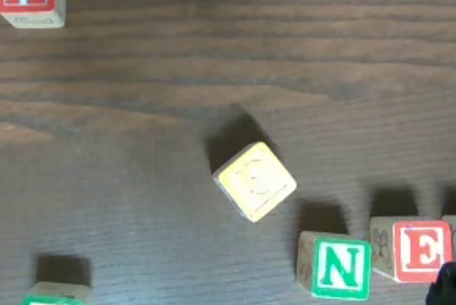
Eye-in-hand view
- width across the yellow-faced cube at (254, 180) (m): 0.031
- the green cube at (332, 263) - width (m): 0.037
- distance between the green cube at (332, 263) and the yellow-faced cube at (254, 180) (m): 0.057
